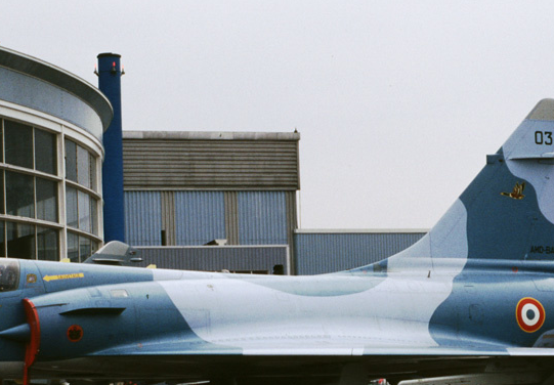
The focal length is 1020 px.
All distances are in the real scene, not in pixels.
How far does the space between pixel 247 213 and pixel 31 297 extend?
135 ft

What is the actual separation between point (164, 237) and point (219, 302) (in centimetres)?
3821

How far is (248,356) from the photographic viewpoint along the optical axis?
1256cm

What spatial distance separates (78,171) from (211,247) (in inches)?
487

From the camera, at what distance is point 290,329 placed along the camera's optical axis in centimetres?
1384

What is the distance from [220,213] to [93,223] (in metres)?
13.6

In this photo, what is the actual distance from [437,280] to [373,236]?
38278 mm

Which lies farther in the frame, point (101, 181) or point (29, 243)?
point (101, 181)

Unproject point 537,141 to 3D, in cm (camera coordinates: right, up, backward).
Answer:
(407, 78, -1680)

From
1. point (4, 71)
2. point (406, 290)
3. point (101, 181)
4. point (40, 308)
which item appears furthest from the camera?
point (101, 181)

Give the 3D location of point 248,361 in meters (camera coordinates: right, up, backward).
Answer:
(-0.36, -2.15, -12.93)

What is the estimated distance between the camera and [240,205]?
5345 cm

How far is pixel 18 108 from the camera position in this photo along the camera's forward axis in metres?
34.6

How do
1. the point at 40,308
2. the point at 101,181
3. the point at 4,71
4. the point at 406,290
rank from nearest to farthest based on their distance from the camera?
the point at 40,308 → the point at 406,290 → the point at 4,71 → the point at 101,181

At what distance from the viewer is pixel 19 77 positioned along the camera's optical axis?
115ft

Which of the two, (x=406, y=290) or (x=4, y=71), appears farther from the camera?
(x=4, y=71)

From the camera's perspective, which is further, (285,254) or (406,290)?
(285,254)

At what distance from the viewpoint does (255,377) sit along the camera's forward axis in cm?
1476

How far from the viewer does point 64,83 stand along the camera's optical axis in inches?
1472

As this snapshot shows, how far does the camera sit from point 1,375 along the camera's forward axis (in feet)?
40.0

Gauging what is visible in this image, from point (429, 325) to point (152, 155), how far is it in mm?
38535

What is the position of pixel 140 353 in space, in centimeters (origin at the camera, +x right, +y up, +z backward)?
(-169, -201, -1255)

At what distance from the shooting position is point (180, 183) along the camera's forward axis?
5248 centimetres
